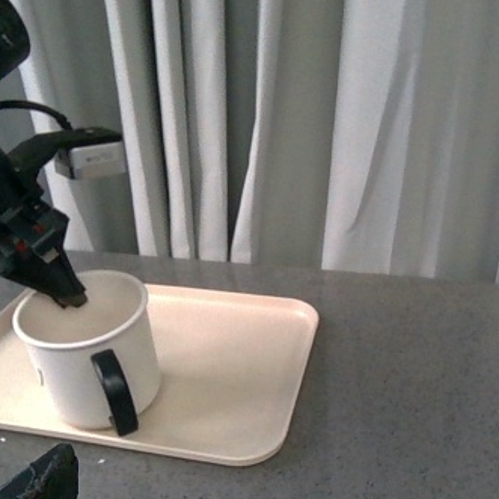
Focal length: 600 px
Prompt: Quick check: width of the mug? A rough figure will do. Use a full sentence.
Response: Edge to edge, the mug spans 8 centimeters.

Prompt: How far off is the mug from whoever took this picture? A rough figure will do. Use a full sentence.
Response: The mug is at a depth of 40 centimeters.

